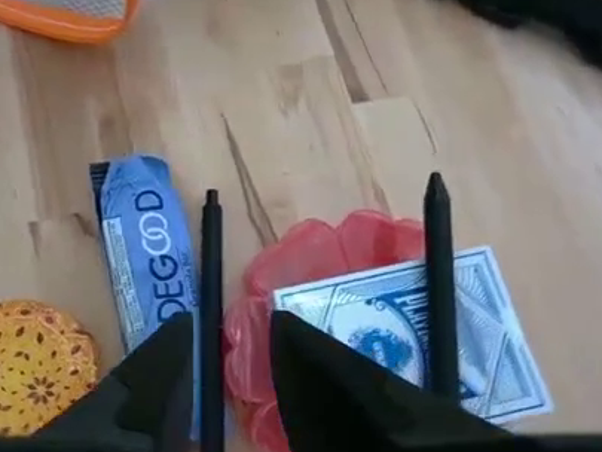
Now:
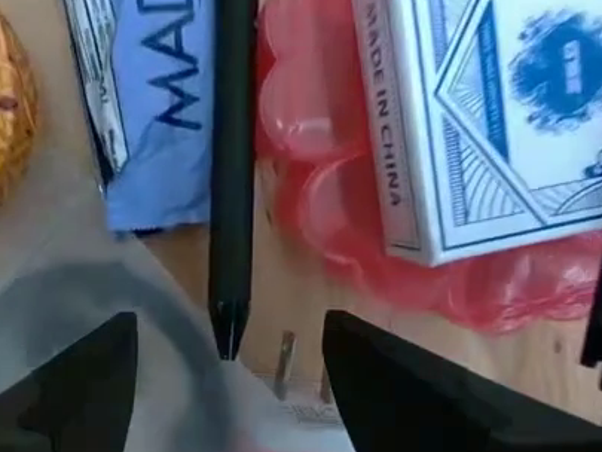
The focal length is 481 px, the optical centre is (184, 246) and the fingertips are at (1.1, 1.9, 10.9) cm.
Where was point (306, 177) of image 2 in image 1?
[258, 409]
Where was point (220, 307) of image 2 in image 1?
out of view
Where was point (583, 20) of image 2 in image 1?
[380, 330]
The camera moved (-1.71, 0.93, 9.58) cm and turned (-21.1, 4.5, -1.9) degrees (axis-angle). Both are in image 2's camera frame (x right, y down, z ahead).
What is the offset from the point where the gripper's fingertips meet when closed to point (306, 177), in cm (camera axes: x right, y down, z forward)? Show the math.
Same point in image 1: (258, 409)
Lens distortion: small
With the camera's turn undone = (258, 409) rotated by (21.1, -4.5, 1.9) degrees = (214, 227)
Shift in x = 214 - 306 = -92 px
Pixels from centre = 214 - 184 = 30 px
Depth = (focal length * move right - pixels from centre * move ahead) / shift = (481 * (-1.71) - 30 * 9.58) / (-92) = (-822.51 - 287.4) / (-92) = -1109.91 / (-92) = 12.1 cm
Right of the camera = (x - centre x) * depth / focal length = (306 - 184) * 12.1 / 481 = 3.1 cm
Down from the camera = (y - centre y) * depth / focal length = (177 - 246) * 12.1 / 481 = -1.7 cm
Offset = (right, down, depth) - fingertips = (3.1, -1.7, 12.1) - (1.1, 1.9, 10.9) = (2.0, -3.6, 1.2) cm
Between the fingers? no
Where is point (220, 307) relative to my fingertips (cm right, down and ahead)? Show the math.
Same point in image 1: out of view, so can't triangulate
Depth by eye: about 11.5 cm
Right of the camera = (x - centre x) * depth / focal length = (220 - 184) * 11.5 / 481 = 0.9 cm
Down from the camera = (y - centre y) * depth / focal length = (307 - 246) * 11.5 / 481 = 1.5 cm
Offset = (right, down, depth) - fingertips = (0.9, 1.5, 11.5) - (1.1, 1.9, 10.9) = (-0.2, -0.4, 0.6) cm
Between the fingers? maybe
